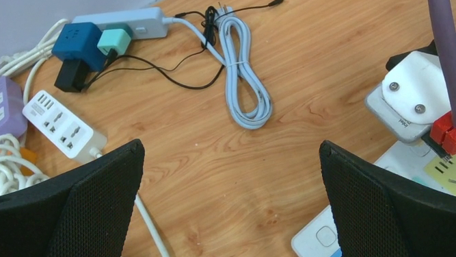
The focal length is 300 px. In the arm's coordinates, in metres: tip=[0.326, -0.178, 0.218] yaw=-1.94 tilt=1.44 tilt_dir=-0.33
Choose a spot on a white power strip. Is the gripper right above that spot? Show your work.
White power strip: at (78, 140)
Going straight down, the gripper lands at: (284, 221)
Offset right in the picture ≈ -0.271 m
Offset up in the picture ≈ 0.106 m
Picture right, in the arm's axes = (cos(yaw), sin(yaw)) = (cos(-1.94), sin(-1.94)) = (-0.361, -0.933)
Picture up, in the arm's axes = (-sin(yaw), cos(yaw)) = (0.933, -0.361)
Move = offset right × picture right + offset up × picture up = -0.271 × (-0.361, -0.933) + 0.106 × (0.933, -0.361) = (0.197, 0.215) m
Target = tip + move = (0.326, -0.178) + (0.197, 0.215) = (0.523, 0.037) m
Distance to move = √(0.197² + 0.215²) = 0.292 m
Lined up (within 0.02 m)? 0.292 ≥ 0.02, so no
